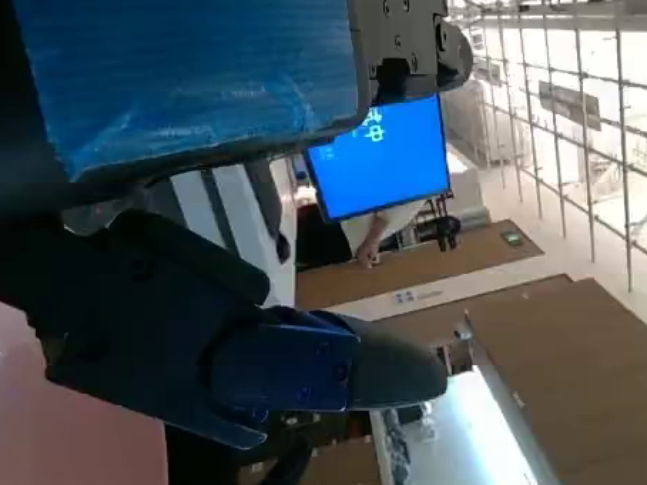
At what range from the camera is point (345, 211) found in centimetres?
153.5

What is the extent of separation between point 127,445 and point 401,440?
9.929 ft

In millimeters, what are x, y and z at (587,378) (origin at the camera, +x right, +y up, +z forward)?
(1375, -710, 2804)

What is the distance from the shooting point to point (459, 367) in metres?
3.466

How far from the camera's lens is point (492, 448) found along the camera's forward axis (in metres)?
2.950

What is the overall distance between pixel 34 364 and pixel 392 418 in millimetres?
3170

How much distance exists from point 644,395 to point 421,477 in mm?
1192

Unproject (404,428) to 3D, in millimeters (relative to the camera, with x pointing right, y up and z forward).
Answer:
(467, -1070, 3203)

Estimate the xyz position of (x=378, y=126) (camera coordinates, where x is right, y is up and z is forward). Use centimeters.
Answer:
(14.1, 29.6, 141.3)

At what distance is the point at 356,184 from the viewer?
1.496 m

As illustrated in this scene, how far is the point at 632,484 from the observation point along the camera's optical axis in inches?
86.42

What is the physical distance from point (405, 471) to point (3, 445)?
2.896m

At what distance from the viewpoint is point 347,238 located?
2.405 meters

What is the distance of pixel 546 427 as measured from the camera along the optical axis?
2.587 metres

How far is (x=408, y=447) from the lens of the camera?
3090 millimetres

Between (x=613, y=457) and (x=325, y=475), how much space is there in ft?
4.314

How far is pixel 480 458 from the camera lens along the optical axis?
2913 mm
